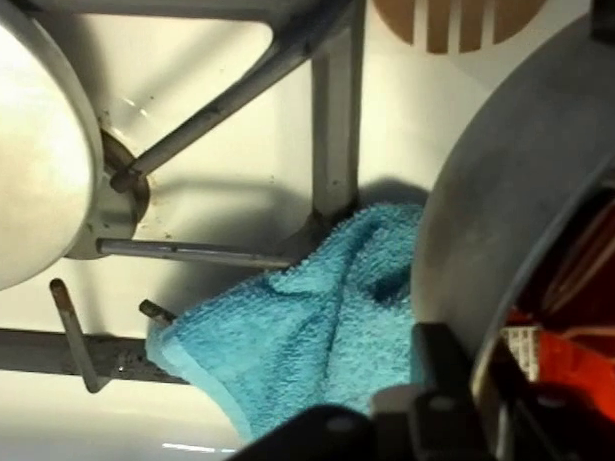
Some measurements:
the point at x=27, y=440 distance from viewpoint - 43.4 cm.
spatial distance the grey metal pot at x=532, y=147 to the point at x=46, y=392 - 35.6 cm.
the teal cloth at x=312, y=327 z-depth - 31.1 cm.
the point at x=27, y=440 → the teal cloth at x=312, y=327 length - 22.5 cm.
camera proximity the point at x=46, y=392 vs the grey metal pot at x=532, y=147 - The grey metal pot at x=532, y=147.
